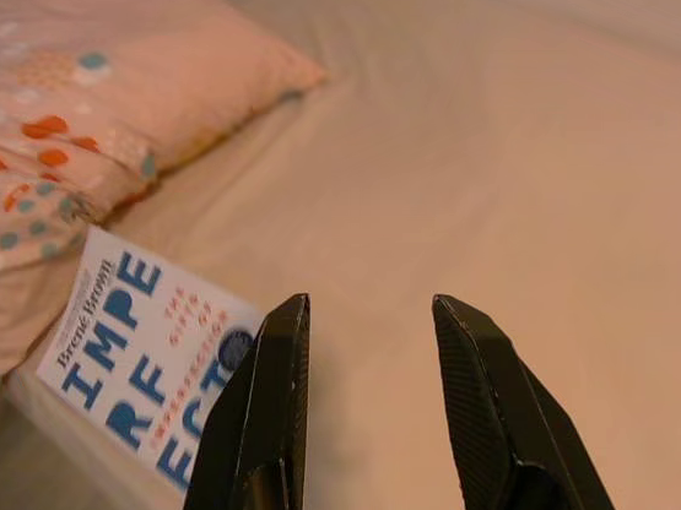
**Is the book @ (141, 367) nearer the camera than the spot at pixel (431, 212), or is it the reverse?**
book @ (141, 367)

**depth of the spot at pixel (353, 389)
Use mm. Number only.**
414

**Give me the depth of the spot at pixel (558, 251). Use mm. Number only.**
492

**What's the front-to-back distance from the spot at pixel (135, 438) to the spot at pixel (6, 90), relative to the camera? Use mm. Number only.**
82

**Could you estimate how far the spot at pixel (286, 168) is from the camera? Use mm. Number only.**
590

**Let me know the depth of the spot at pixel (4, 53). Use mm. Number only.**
503

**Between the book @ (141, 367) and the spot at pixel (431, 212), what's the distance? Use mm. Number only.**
315

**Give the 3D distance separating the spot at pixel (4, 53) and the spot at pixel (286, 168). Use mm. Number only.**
311

